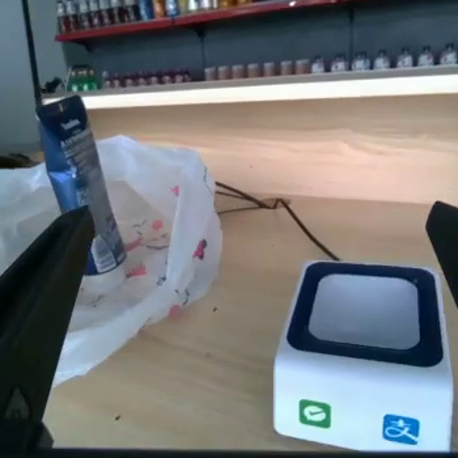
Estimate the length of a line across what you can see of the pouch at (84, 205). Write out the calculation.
Actual span ≈ 17.4 cm
Endpoints: (55, 101), (104, 274)
Span in pixels = √((104 - 55)² + (274 - 101)²) = 180 px
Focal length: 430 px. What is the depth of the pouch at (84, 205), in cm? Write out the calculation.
Depth = focal length × actual span / span in pixels = 430 × 17.4 / 180 = 41.6 cm
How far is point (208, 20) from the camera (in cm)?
193.7
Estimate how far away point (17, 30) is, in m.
0.674
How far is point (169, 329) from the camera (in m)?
0.384
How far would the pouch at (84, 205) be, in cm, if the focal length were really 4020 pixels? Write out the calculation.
Depth = focal length × actual span / span in pixels = 4020 × 17.4 / 180 = 388.6 cm
